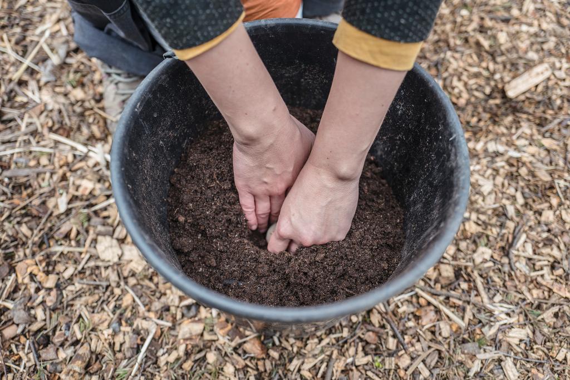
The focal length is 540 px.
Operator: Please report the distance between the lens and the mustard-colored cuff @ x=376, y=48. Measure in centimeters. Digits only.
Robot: 49.0
